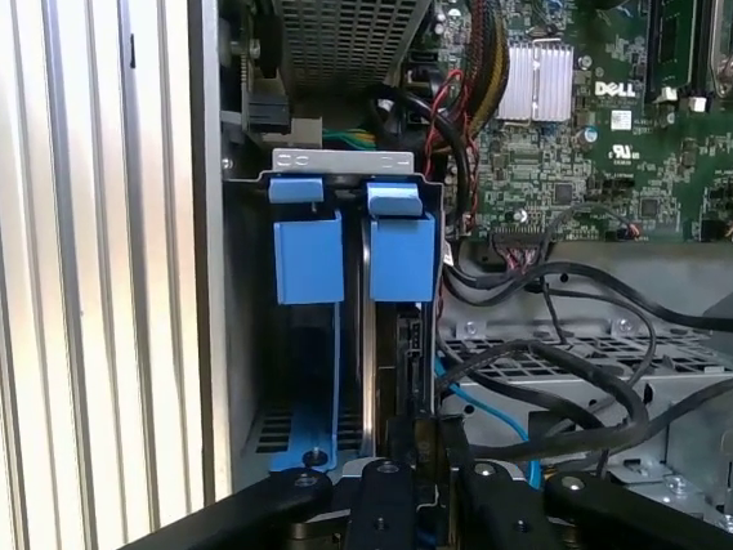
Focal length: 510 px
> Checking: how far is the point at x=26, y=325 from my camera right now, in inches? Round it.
12 inches
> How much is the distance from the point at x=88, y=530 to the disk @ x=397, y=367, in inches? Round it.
10 inches
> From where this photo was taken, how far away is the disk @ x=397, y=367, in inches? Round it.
7 inches
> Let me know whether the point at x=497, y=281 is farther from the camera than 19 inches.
No
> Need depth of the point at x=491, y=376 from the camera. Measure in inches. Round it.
9 inches
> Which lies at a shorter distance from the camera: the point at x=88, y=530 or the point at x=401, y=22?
The point at x=401, y=22
